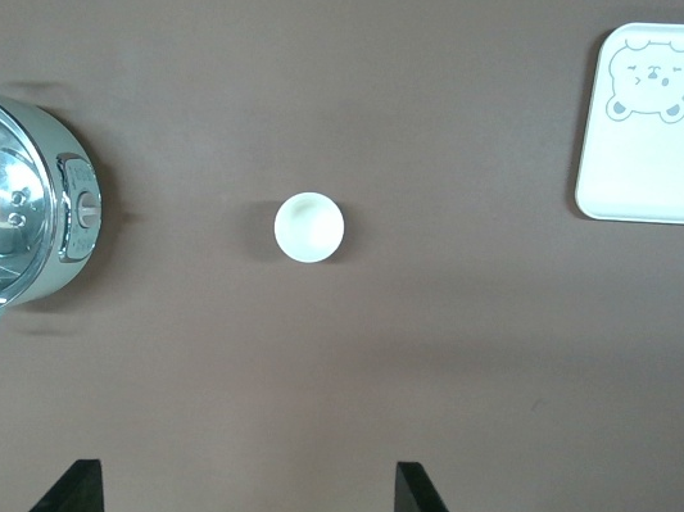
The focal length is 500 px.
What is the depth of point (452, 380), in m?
0.665
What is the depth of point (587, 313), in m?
0.638
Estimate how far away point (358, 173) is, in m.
0.620
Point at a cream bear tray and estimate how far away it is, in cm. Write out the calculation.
Pixel: (633, 157)
Endpoints: (631, 25), (631, 220)
Span in pixels = 220 − 25 = 195 px
Physical span ≈ 22.2 cm
Distance = focal length × physical span / span in pixels = 500 × 22.2 / 195 = 56.9 cm
